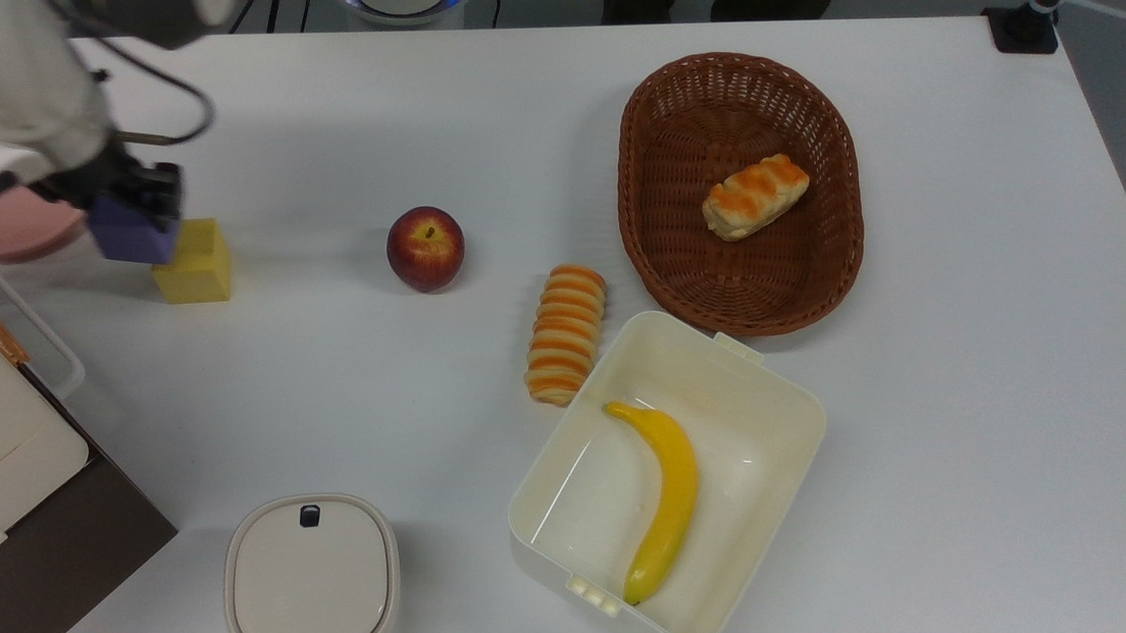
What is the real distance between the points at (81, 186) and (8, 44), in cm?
17.6
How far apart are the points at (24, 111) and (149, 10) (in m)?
0.108
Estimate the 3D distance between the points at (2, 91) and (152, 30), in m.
0.098
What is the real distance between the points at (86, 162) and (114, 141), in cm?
3.3
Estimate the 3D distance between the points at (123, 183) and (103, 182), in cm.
3.6
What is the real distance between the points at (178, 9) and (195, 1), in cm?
1.1
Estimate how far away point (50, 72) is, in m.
0.577
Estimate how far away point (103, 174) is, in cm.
70.1
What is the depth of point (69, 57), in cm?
60.5
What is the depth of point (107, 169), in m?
0.702
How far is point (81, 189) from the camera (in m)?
0.703
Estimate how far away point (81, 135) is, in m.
0.639
